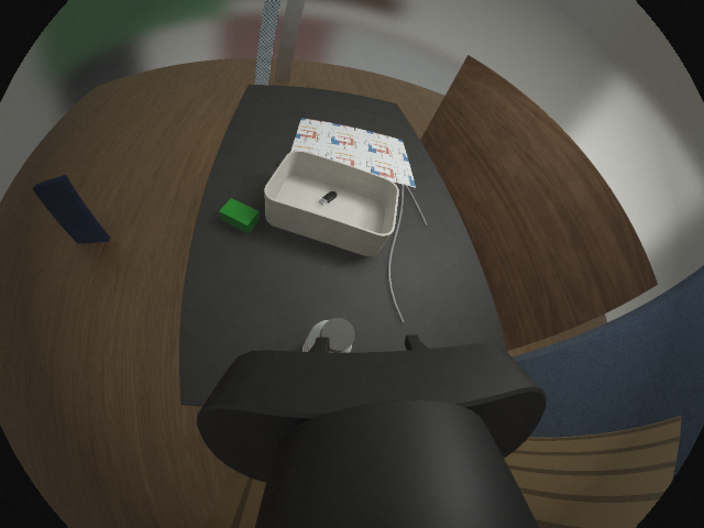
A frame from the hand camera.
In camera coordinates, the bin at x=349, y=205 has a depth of 0.45 metres.
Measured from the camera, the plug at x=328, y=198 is 0.43 metres away.
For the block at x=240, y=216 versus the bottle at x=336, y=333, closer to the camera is the bottle.
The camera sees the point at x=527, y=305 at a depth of 0.52 metres.
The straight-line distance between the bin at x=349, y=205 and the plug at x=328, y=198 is 0.04 metres.
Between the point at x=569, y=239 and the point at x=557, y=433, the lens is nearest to the point at x=569, y=239.
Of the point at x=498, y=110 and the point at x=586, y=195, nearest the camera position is the point at x=586, y=195.
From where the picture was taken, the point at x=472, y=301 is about 0.42 metres away.
